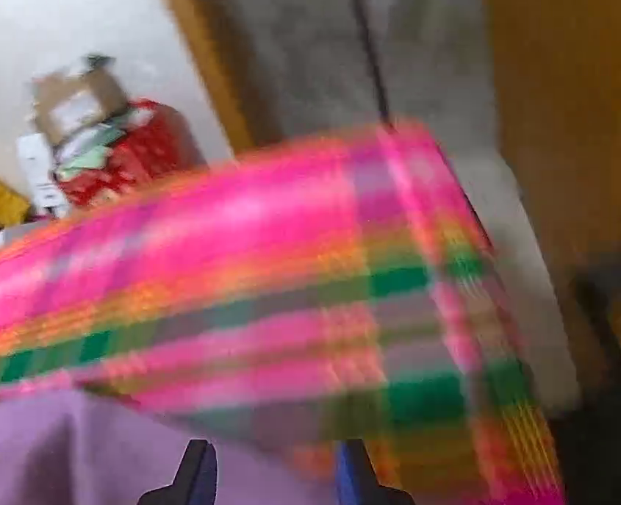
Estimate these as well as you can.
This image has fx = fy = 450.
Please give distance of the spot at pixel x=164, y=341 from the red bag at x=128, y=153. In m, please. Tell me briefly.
Around 0.848m.
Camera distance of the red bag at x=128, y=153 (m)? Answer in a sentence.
Its depth is about 0.983m.
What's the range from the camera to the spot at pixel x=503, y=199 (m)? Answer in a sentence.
I'd estimate 1.380m.
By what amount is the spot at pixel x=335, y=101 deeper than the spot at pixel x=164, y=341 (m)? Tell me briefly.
Around 1.209m deeper.
